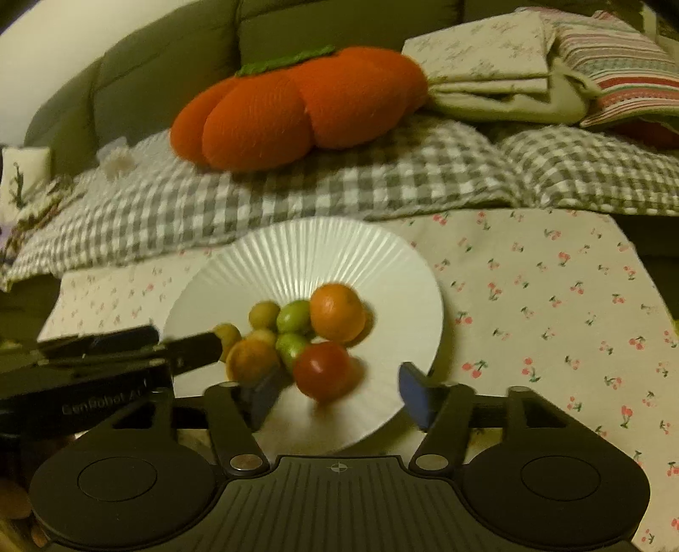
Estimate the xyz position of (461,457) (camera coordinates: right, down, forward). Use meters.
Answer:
(0.026, 0.036, 0.059)

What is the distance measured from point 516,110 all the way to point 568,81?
11.5 centimetres

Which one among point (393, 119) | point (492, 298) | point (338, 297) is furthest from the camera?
point (393, 119)

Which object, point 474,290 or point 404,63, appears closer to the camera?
point 474,290

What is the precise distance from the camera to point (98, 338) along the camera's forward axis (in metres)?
0.16

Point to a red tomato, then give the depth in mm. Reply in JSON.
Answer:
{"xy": [323, 370], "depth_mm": 184}

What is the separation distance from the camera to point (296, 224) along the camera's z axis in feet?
0.97

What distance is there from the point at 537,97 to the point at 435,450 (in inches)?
20.00

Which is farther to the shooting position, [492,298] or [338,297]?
[492,298]

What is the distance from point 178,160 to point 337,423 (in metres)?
0.48

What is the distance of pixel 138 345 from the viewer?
18.0 cm

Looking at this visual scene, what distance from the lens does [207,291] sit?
0.27 meters

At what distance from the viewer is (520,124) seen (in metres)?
0.40

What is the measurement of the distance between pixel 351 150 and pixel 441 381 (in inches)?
11.23

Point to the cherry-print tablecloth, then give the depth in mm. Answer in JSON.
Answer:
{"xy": [551, 306], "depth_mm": 226}

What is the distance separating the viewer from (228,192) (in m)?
0.36

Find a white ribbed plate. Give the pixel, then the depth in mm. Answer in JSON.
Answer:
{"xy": [322, 251], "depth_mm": 282}

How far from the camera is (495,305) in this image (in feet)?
0.79

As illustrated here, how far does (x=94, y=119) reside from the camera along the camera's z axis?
736mm

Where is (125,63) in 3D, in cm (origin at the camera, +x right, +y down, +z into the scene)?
(-70.6, -75.4, 64.4)
